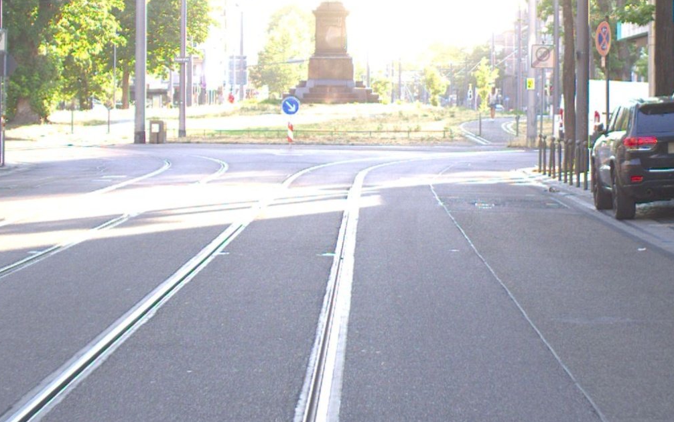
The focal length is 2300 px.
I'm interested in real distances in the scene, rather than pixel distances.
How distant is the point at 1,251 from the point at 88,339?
9119 mm

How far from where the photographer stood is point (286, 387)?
499 inches

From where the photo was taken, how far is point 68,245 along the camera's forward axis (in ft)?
84.5

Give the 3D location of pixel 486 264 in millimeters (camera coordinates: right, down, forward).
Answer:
(1481, 521, 22766)

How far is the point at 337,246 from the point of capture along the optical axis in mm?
25700

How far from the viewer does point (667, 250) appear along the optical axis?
26018 millimetres

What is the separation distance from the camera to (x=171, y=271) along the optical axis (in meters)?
21.4

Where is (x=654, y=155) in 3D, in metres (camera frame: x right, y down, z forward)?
(4.56, -0.79, 32.91)

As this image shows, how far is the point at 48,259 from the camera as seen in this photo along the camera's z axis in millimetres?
23345

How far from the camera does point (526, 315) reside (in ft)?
56.3

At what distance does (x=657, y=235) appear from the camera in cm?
2899

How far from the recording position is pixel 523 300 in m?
18.5

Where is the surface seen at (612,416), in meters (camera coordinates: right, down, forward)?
(1.38, 1.02, 11.57)
